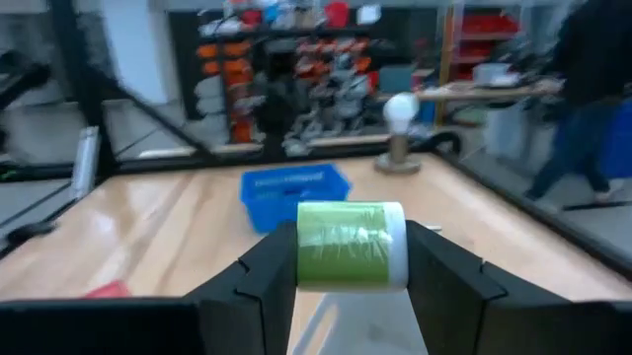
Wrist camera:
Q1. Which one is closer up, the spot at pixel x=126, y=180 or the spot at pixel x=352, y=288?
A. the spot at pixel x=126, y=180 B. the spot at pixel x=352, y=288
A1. B.

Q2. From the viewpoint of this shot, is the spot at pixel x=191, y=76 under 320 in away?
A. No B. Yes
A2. B.

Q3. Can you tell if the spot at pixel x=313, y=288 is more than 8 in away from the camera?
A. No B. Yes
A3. A.

